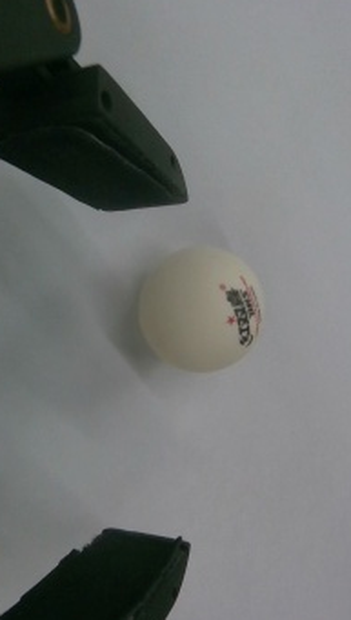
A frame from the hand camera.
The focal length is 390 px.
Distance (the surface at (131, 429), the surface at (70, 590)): 68 mm
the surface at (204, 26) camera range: 145 mm
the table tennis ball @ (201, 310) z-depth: 108 mm
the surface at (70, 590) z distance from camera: 67 mm
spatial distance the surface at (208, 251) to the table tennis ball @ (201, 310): 18 mm
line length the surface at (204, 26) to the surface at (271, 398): 148 mm
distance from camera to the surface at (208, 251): 115 mm
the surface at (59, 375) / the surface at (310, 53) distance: 172 mm
